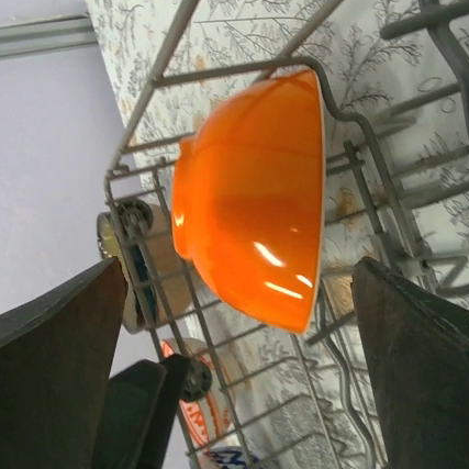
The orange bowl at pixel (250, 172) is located 38 mm from the end effector's fingertips.
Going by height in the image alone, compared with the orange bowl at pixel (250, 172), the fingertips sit lower.
